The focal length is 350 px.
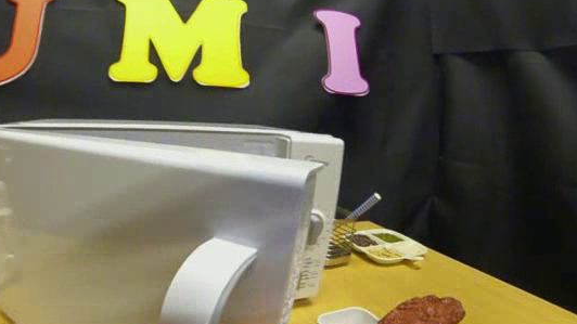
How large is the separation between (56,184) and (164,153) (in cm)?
7.6

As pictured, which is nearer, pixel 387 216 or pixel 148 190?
pixel 148 190

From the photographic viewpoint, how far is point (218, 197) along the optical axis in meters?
0.124

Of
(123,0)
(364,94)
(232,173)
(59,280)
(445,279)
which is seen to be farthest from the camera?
(364,94)

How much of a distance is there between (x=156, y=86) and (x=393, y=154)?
2.388 ft

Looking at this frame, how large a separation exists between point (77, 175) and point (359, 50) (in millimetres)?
963

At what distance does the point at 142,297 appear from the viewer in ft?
0.443

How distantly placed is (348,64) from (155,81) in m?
0.530

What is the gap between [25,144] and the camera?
16.3cm

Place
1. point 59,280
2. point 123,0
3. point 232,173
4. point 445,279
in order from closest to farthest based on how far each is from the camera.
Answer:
point 232,173 < point 59,280 < point 445,279 < point 123,0

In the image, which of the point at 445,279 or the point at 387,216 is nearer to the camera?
the point at 445,279

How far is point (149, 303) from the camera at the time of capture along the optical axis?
0.438ft

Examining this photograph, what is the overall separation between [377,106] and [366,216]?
1.210 feet

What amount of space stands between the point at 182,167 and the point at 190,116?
2.227 ft

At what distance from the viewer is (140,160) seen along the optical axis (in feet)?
0.431

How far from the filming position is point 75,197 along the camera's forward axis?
147 mm

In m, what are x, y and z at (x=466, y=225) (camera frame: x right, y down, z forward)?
(0.601, 0.218, 1.019)

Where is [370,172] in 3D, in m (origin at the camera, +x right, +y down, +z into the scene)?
(0.250, 0.034, 1.032)

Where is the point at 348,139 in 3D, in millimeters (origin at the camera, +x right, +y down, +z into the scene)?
(174, -73, 981)

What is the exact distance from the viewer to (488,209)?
3.191ft

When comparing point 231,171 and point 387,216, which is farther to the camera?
point 387,216

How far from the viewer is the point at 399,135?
106.9 cm

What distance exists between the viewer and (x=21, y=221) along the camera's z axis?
173 millimetres
